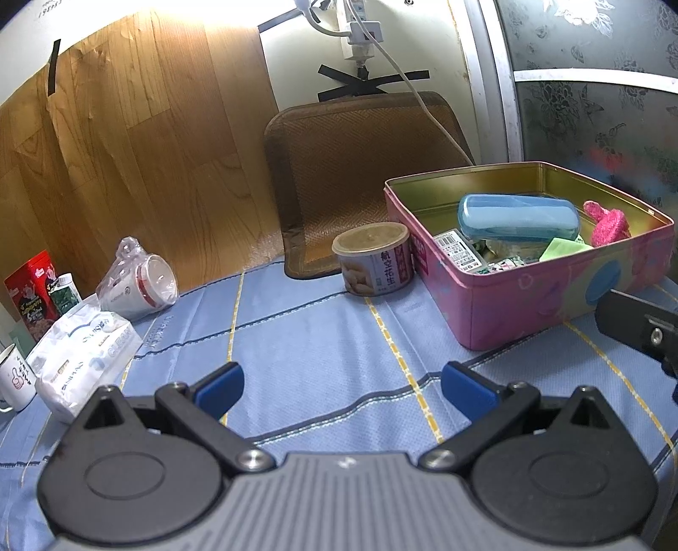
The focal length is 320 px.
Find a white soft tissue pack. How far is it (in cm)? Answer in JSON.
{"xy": [80, 355], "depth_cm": 26.3}
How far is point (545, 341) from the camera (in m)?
0.22
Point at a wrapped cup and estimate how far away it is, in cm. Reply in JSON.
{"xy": [140, 285], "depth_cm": 41.2}
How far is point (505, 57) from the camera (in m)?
0.43
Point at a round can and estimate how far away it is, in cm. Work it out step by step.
Pixel: (373, 258)
Edge pixels: (340, 266), (410, 252)
Span in pixels = √((410 − 340)² + (266 − 252)²) = 71 px
True span ≈ 7.5 cm
Depth = focal length × true span ÷ span in pixels = 320 × 7.5 ÷ 71 = 33.8 cm
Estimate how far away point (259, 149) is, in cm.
47.4
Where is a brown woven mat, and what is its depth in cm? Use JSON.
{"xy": [364, 169], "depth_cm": 49.5}
